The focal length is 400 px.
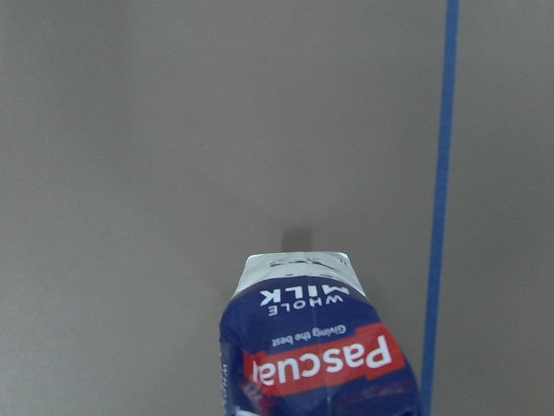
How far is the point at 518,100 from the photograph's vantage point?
32.9cm

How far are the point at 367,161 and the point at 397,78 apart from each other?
0.235 feet

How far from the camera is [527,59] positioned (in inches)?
12.91

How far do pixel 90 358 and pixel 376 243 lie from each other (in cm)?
25.7

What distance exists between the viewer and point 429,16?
326 mm

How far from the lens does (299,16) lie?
0.33m

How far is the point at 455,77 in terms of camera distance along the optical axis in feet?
1.08

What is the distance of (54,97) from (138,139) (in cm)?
7.7

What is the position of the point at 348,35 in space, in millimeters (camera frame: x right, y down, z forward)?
(57, -142, 326)

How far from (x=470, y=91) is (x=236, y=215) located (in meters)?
0.22

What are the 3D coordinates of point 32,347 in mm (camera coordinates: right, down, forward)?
(-205, 114, 335)

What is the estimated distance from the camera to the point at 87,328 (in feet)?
1.10

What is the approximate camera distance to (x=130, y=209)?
0.33 m

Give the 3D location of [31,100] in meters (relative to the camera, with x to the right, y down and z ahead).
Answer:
(-0.200, -0.089, 0.327)

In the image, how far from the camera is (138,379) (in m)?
0.34

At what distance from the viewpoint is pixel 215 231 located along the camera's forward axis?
33.2cm

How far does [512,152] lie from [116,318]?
354 millimetres

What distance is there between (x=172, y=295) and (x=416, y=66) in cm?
27.5
